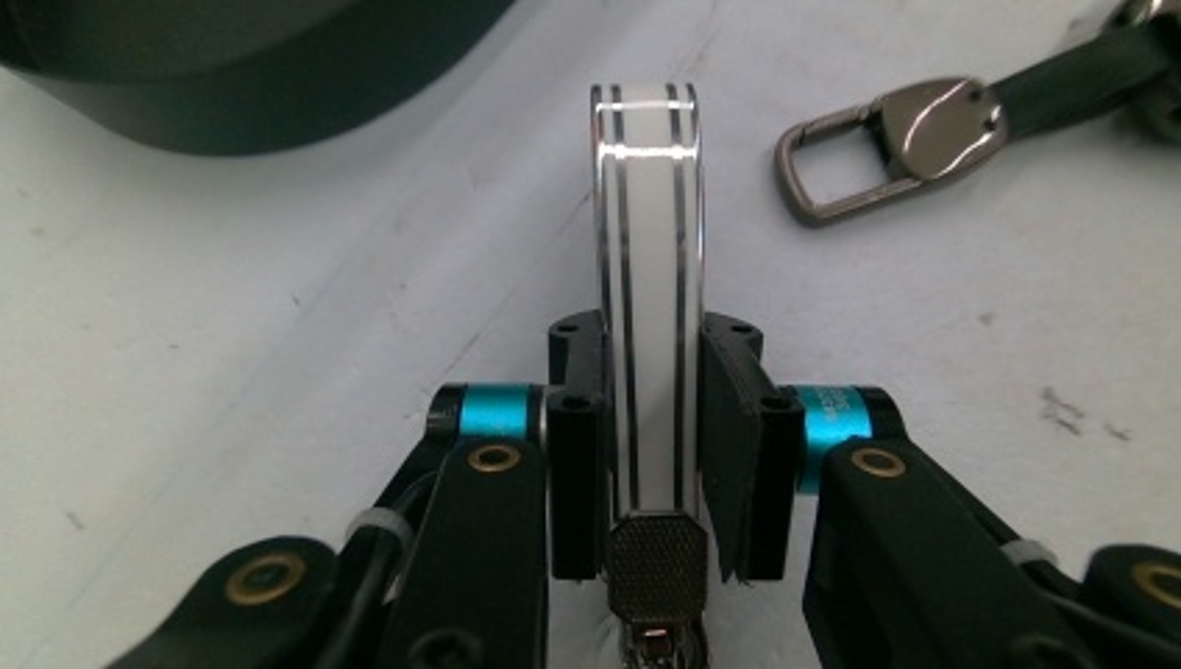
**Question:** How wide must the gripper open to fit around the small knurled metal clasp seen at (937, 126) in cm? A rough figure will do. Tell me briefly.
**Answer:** It's about 2 centimeters across.

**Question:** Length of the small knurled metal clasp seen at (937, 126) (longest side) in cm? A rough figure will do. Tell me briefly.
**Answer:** Probably 4 centimeters.

